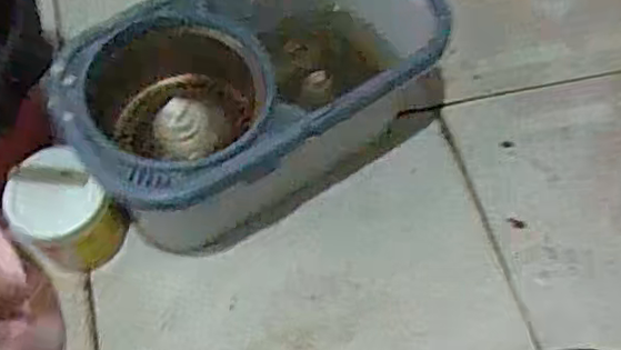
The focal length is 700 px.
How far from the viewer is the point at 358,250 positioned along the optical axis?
0.857 meters

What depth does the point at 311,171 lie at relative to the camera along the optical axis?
905mm

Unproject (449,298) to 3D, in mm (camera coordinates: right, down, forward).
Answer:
(165, 147, 845)

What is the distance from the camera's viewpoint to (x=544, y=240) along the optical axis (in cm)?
90.7

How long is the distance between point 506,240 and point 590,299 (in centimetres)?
12.0

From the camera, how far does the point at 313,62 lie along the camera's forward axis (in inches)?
36.03

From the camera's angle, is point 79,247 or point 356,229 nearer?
point 79,247

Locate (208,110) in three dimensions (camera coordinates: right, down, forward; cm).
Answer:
(-11.7, -7.3, 79.0)

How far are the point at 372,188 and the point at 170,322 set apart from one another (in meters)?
0.303

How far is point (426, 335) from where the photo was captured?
82.3 centimetres

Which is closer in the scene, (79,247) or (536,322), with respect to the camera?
(79,247)

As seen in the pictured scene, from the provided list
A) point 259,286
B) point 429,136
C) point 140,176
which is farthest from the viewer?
point 429,136

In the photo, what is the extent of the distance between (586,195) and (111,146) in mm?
614

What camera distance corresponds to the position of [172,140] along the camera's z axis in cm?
76.3

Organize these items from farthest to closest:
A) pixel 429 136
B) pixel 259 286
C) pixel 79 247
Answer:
pixel 429 136 > pixel 259 286 > pixel 79 247

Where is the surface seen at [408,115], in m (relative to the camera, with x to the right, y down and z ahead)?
(0.131, -0.081, 0.946)

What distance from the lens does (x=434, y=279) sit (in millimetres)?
852

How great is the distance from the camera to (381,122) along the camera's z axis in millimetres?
933

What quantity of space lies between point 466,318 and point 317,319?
0.580ft

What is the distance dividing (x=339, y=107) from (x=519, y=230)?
1.053 feet

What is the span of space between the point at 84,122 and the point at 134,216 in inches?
6.53

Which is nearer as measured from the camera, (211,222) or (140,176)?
(140,176)

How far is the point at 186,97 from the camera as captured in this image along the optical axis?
77.3 cm
